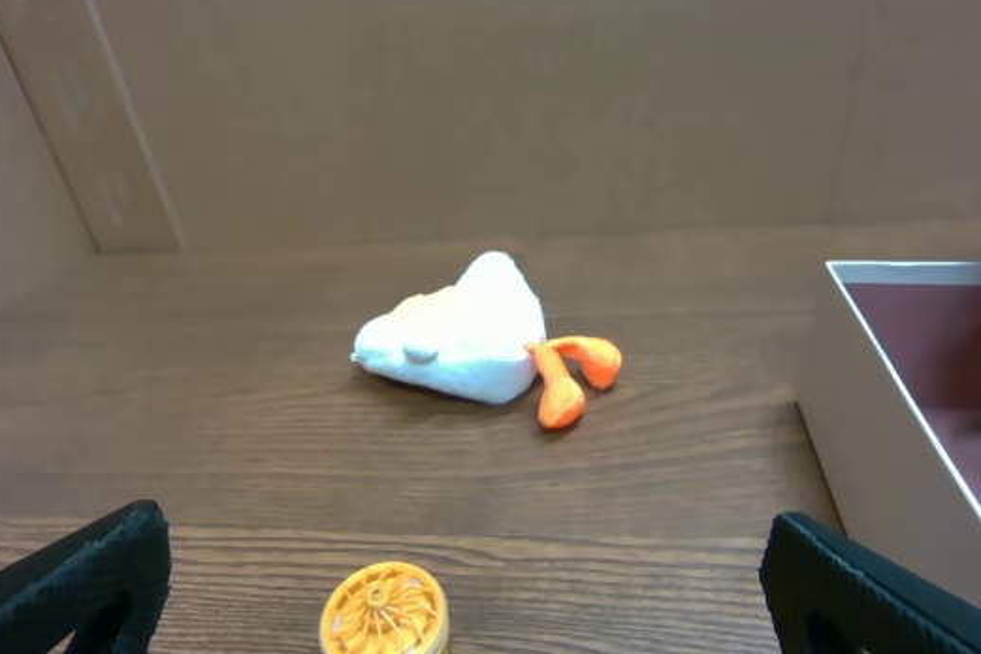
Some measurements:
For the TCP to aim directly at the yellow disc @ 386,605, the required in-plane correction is one inch left and six inches down.
